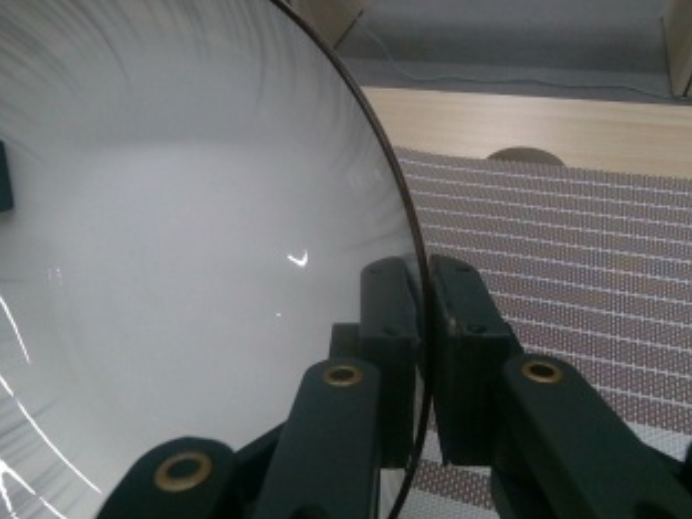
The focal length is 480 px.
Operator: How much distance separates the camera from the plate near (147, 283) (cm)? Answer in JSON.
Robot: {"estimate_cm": 17.1}
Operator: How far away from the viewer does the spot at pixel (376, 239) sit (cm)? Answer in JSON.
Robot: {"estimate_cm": 12.1}
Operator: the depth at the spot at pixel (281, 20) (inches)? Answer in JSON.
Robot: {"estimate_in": 4.1}
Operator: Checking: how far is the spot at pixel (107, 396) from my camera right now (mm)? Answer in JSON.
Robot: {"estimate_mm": 175}
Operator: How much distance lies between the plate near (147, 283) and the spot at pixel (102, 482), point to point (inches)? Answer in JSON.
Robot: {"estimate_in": 2.7}
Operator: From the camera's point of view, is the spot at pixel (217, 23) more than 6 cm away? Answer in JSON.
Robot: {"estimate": true}
